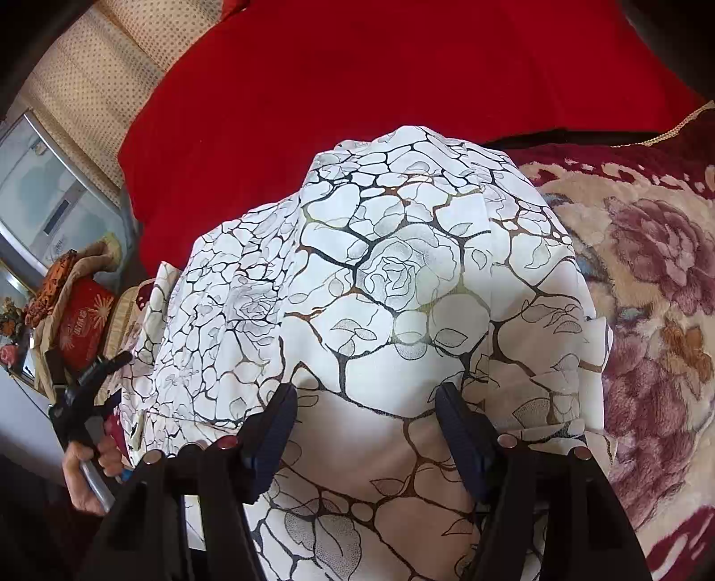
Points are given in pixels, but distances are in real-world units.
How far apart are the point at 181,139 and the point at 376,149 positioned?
0.629 metres

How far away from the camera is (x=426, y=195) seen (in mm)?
154

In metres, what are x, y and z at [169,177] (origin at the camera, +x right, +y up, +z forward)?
(-0.518, 0.369, 0.537)

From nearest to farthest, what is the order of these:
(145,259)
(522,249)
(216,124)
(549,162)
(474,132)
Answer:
(522,249)
(549,162)
(474,132)
(216,124)
(145,259)

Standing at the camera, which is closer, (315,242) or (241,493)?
(241,493)

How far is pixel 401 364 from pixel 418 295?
0.114 ft

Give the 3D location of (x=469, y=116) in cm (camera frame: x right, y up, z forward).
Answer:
(14.3, 26.2, 27.3)

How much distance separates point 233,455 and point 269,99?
1.810 ft

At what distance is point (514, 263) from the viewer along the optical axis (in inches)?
5.04

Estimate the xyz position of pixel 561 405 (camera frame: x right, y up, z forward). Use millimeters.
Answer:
(86, -39, 90)

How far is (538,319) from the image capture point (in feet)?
0.371

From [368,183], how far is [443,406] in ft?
0.472

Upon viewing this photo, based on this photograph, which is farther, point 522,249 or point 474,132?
point 474,132

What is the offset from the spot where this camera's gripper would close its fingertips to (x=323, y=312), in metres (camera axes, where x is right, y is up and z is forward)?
(-0.021, 0.037, 0.013)

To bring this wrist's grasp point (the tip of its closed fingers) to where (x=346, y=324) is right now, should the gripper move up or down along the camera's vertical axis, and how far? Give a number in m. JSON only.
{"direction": "up", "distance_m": 0.031}

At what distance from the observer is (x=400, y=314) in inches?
5.15

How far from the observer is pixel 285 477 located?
0.108 m

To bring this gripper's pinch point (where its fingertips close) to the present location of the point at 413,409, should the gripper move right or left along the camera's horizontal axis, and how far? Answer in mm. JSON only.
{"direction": "right", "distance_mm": 21}

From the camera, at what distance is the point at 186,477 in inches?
2.37

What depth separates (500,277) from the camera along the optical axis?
0.419 ft

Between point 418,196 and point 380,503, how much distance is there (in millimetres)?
165

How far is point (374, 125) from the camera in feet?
1.081

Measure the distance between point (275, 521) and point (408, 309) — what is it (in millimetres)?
123

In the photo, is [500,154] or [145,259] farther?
[145,259]

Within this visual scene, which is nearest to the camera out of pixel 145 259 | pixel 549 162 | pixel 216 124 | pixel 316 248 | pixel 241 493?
pixel 241 493

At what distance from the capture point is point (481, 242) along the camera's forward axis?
0.134 metres

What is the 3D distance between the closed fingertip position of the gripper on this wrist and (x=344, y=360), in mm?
17
